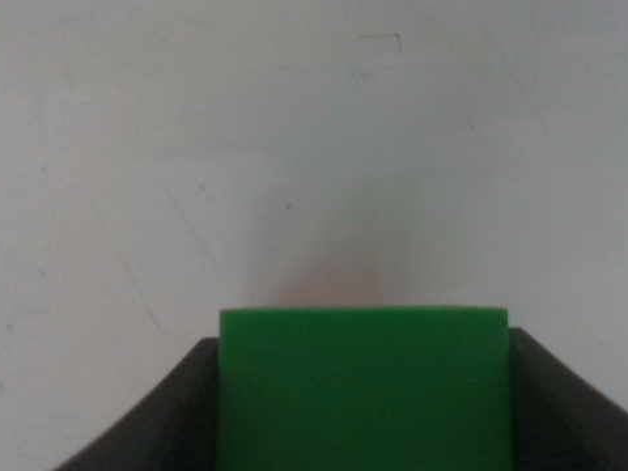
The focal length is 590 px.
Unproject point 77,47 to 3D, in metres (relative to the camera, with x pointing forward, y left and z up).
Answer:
(0.199, 0.077, 0.061)

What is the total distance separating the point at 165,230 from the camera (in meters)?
0.20

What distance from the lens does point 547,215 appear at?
0.20 metres

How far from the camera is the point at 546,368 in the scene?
0.324 feet

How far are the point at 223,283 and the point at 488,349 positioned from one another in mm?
108

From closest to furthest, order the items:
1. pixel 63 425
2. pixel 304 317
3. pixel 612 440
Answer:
pixel 612 440 < pixel 304 317 < pixel 63 425

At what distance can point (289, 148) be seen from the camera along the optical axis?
0.650 ft

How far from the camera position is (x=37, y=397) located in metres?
0.19

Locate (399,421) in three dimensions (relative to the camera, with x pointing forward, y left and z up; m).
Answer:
(0.101, -0.015, -0.032)

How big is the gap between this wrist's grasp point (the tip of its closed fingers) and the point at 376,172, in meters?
0.10

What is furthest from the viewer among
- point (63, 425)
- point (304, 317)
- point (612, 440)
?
point (63, 425)

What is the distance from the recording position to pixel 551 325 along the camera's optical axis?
0.641 ft

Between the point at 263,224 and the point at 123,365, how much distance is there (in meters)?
0.06

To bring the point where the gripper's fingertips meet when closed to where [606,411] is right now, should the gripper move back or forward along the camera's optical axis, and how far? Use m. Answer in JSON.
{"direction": "back", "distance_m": 0.034}

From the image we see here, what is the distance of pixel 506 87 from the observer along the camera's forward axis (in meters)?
0.20

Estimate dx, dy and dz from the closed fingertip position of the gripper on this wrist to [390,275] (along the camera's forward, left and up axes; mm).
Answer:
(78, -15, 16)

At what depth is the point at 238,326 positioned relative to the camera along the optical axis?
10.6cm

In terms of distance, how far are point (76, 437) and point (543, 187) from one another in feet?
0.57

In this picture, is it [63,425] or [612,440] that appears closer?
[612,440]

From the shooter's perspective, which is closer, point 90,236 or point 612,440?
point 612,440

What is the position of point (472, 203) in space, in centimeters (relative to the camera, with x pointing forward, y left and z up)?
(19.8, -5.4, 1.1)

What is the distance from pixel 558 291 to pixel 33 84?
0.18 metres

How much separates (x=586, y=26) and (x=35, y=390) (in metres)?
0.22

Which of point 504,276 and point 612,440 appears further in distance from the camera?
point 504,276

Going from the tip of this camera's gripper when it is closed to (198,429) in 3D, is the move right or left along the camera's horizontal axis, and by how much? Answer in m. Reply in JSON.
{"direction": "left", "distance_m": 0.030}

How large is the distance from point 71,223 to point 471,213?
0.13 metres

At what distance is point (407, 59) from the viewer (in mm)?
202
